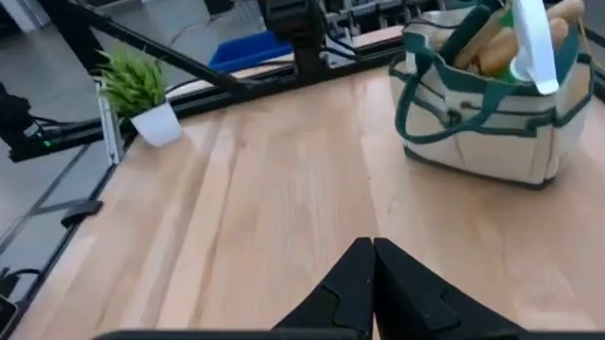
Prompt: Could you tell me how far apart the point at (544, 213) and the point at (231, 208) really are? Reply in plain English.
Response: Between the point at (544, 213) and the point at (231, 208), the distance is 359 mm.

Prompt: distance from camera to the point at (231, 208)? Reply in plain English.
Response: The image puts the point at (231, 208) at a depth of 499 mm.

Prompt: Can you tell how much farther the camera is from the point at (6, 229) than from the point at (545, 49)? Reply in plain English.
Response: Along the optical axis, the point at (6, 229) is offset behind the point at (545, 49) by 2255 mm.

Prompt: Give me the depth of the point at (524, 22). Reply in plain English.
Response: The depth of the point at (524, 22) is 257 mm.

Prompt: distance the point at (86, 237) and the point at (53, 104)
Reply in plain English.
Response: The distance separating the point at (86, 237) and the point at (53, 104) is roughly 3159 mm.

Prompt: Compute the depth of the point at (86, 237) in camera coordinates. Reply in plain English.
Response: The camera depth at the point at (86, 237) is 545 mm.

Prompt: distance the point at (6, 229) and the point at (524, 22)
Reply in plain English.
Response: The point at (6, 229) and the point at (524, 22) are 3056 mm apart.

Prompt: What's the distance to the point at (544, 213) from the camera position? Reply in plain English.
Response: The camera depth at the point at (544, 213) is 343 mm.

